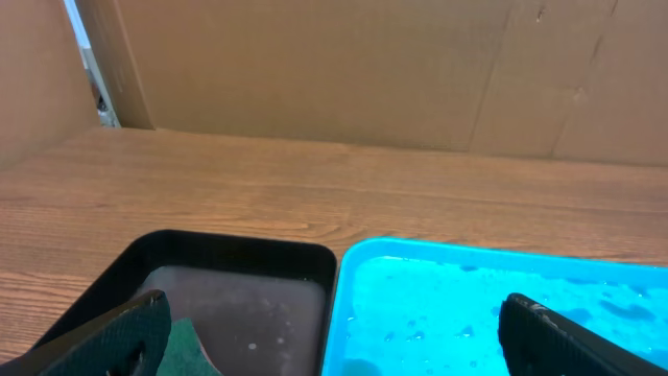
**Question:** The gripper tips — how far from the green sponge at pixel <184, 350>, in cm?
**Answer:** I estimate 18 centimetres.

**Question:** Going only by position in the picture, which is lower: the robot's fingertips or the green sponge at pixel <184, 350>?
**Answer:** The green sponge at pixel <184, 350> is lower in the picture.

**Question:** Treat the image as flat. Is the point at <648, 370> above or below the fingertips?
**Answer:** In the image, the point at <648, 370> is below the fingertips.

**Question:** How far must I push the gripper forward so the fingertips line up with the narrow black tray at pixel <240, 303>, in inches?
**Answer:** It's 6 inches.

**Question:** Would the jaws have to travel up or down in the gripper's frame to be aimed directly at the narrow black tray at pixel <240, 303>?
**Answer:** You'd move down.

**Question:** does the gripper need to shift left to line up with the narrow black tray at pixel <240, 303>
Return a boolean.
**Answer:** true

